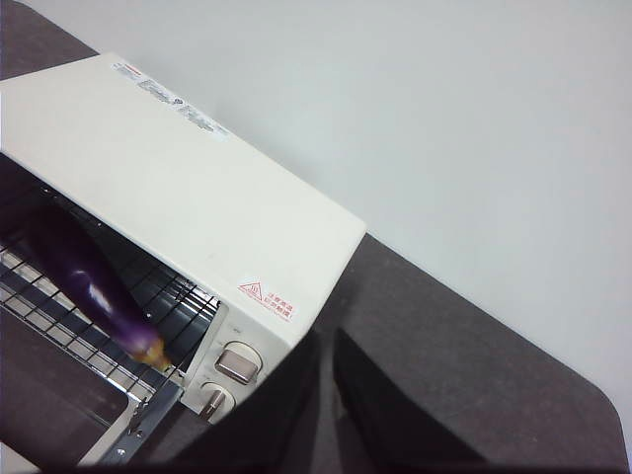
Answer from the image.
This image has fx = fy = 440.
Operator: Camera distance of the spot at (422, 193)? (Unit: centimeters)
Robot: 76.7
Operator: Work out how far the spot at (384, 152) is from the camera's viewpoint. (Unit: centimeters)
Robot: 75.1
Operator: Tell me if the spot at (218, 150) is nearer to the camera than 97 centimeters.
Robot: Yep
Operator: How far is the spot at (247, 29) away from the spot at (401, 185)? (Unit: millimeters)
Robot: 360
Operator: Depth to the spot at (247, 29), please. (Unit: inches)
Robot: 28.5
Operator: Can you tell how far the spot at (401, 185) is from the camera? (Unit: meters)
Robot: 0.773
